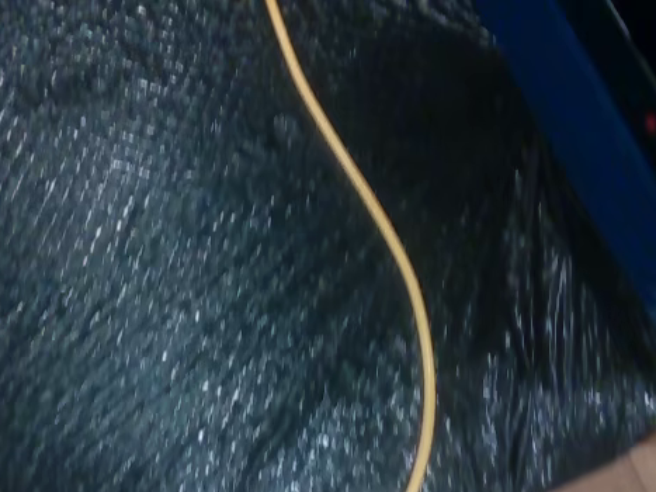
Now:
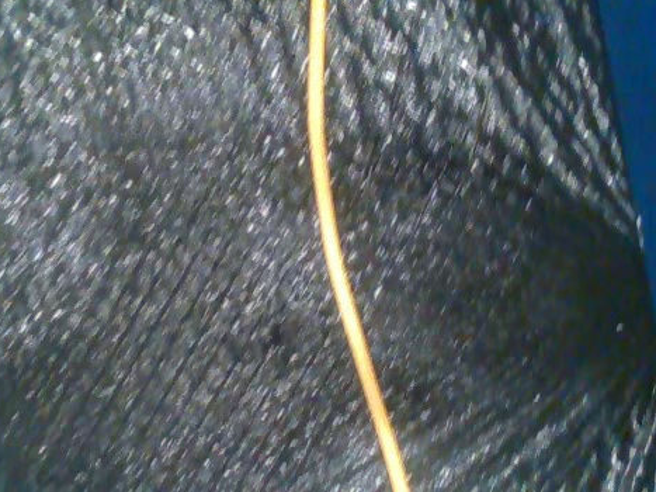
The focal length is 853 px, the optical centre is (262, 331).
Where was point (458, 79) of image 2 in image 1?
out of view
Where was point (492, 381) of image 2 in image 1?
[422, 145]
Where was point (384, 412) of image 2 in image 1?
[354, 174]
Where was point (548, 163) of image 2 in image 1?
[425, 14]
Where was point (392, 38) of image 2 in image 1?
out of view
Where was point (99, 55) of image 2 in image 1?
out of view
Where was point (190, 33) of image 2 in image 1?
out of view
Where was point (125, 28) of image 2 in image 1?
out of view
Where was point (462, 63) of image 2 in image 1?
out of view
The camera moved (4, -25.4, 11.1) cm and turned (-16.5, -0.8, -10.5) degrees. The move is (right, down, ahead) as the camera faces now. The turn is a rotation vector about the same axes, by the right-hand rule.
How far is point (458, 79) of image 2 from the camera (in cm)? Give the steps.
Same point in image 1: out of view, so can't triangulate
Depth by eye ≈ 35.1 cm
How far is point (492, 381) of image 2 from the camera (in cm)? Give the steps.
Same point in image 1: (422, 145)
Lens distortion: small
Corrected for the turn = (422, 145) rotated by (16.5, 0.8, 10.5) degrees = (511, -98)
Parallax in y = -98 - 381 = -479 px
Pixels from centre = -98 - 331 = -429 px
Depth = (focal length · move down - pixels from centre · move ahead) / parallax = (853 · (-25.4) - (-429) · 11.1) / (-479) = (-21666.2 - (-4761.9)) / (-479) = -16904.3 / (-479) = 35.3 cm
